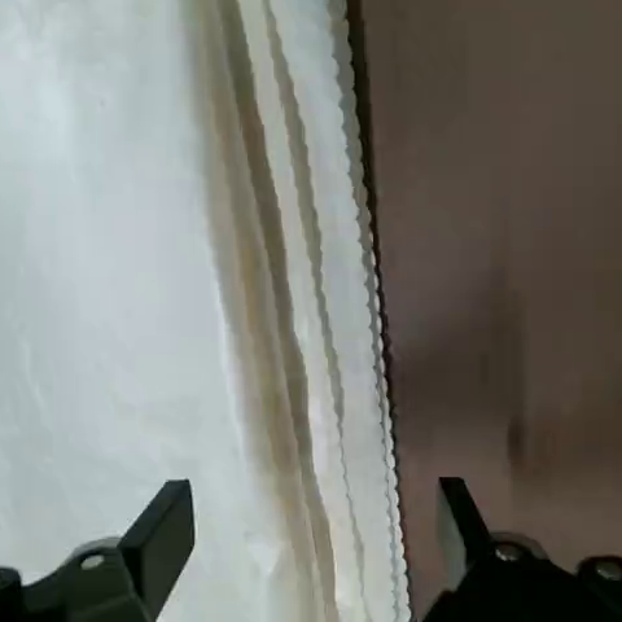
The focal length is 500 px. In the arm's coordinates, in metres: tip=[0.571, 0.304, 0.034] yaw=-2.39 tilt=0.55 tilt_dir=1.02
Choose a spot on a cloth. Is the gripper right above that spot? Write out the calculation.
Cloth: at (125, 259)
Going straight down, the gripper lands at: (364, 447)
Error right in the picture ≈ -0.114 m
Error up in the picture ≈ 0.061 m
Picture right, in the arm's axes = (cos(yaw), sin(yaw)) = (cos(-2.39), sin(-2.39)) = (-0.731, -0.683)
Picture up, in the arm's axes = (-sin(yaw), cos(yaw)) = (0.683, -0.731)
Move = error right · picture right + error up · picture up = -0.114 · (-0.731, -0.683) + 0.061 · (0.683, -0.731) = (0.125, 0.033) m
New position = tip + move = (0.571, 0.304) + (0.125, 0.033) = (0.696, 0.337) m
Distance to move = √(0.125² + 0.033²) = 0.129 m
Lined up (within 0.02 m)? 0.129 ≥ 0.02, so no
